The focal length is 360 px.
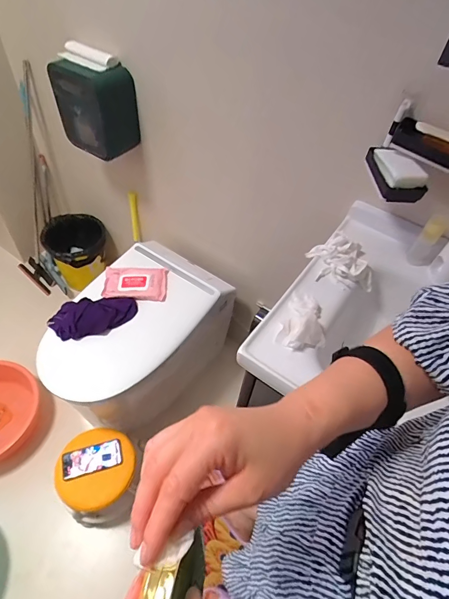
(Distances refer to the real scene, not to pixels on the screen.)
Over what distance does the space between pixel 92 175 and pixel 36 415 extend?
96.5cm

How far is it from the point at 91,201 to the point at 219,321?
823 millimetres

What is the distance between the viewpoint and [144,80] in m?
1.030

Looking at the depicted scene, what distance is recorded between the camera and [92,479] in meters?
1.065

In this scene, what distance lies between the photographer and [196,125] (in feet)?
3.426

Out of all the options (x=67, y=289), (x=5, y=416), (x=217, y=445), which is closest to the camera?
(x=217, y=445)

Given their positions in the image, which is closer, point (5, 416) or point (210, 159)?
point (210, 159)

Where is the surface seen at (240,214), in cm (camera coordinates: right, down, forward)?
(6.0, -32.2, 137.2)

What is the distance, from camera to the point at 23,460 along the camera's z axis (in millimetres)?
1243

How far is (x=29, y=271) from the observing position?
1857mm

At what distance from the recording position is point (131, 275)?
117.6cm

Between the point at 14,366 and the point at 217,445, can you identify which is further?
the point at 14,366

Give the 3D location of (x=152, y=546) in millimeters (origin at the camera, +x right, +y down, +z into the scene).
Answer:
(-43, 149, 218)

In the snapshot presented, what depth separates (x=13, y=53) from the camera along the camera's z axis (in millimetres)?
1318

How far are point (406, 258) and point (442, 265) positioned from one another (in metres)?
0.070

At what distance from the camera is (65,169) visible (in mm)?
1603

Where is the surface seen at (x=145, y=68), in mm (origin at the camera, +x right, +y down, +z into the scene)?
(-217, -637, 994)

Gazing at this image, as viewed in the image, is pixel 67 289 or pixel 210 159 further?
pixel 67 289

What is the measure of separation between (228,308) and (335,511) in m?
1.100

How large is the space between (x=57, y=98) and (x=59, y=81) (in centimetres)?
6.4

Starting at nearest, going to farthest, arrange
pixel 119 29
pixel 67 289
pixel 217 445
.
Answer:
1. pixel 217 445
2. pixel 119 29
3. pixel 67 289

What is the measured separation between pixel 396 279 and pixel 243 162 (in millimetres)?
586

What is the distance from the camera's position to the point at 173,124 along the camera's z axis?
42.90 inches
